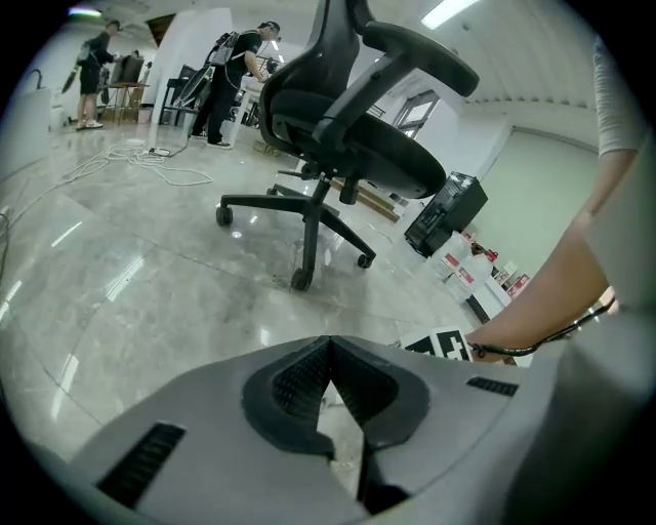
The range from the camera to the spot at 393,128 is 26.3 centimeters.
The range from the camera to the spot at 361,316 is 50.1 centimeters.
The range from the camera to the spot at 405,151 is 28.4 centimeters.
